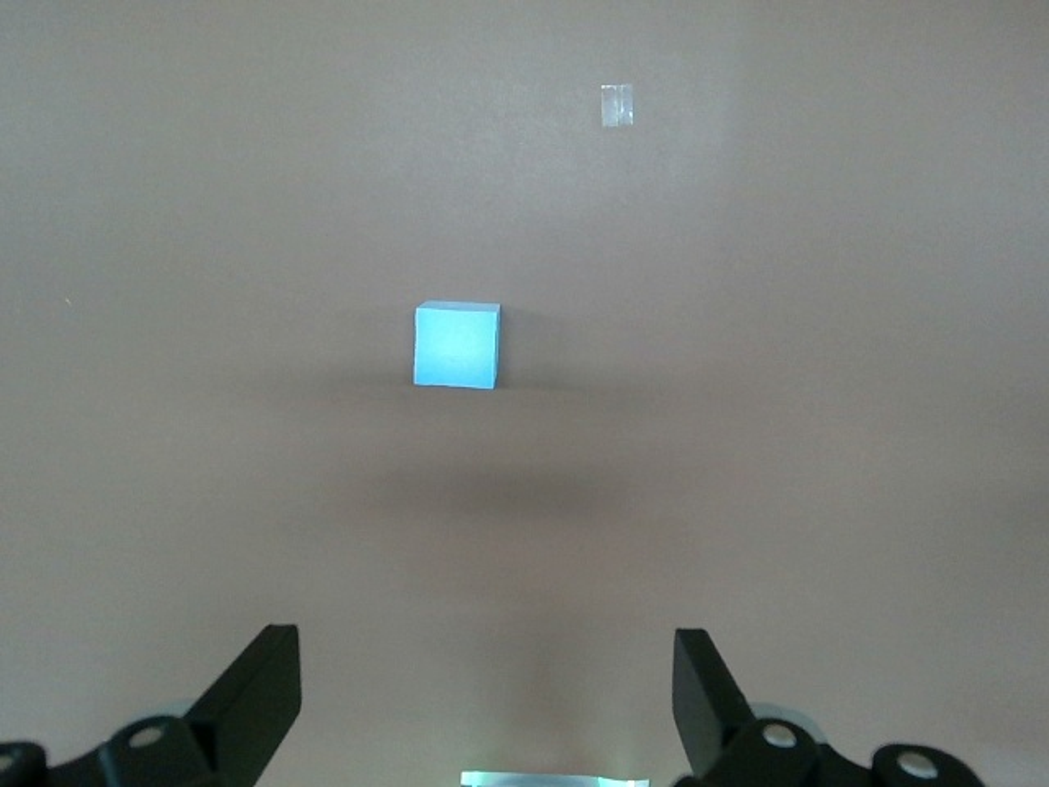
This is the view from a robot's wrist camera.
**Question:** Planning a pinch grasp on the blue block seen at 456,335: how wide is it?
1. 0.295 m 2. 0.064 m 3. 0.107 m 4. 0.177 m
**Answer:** 2

